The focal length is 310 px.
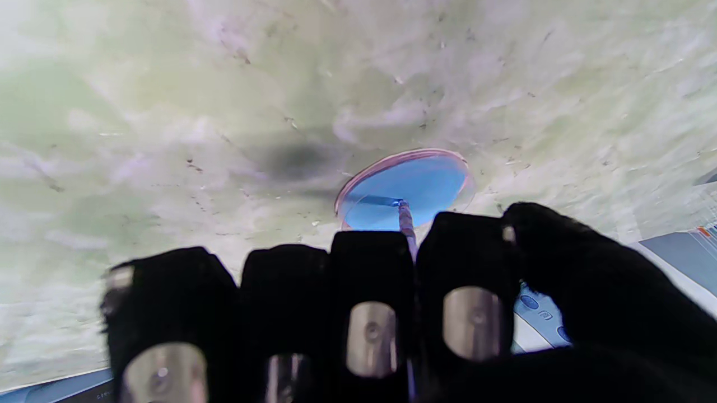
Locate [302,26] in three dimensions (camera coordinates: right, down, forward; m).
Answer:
(-0.017, -0.055, 0.096)

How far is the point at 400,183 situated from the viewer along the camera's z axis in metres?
0.179

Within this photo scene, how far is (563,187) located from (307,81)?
244 millimetres

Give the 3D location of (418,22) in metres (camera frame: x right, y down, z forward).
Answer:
(0.021, -0.062, 0.104)

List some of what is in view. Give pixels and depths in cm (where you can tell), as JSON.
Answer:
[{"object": "glass rod", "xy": [406, 220]}, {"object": "round blue-lined culture dish", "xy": [406, 187], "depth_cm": 18.5}]

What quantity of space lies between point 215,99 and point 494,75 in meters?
0.115

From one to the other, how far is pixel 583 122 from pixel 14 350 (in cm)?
45.6

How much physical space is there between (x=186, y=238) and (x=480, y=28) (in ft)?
0.584

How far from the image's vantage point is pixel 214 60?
9.7 cm

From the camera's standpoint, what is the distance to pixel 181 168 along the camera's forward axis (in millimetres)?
131

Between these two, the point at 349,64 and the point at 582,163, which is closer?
the point at 349,64

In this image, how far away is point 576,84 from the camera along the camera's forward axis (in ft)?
0.501

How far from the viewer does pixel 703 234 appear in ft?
2.288

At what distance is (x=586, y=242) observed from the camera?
0.293ft

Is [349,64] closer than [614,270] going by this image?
No

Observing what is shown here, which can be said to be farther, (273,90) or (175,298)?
(273,90)

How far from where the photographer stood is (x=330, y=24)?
0.319ft

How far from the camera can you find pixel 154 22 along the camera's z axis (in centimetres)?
8.4
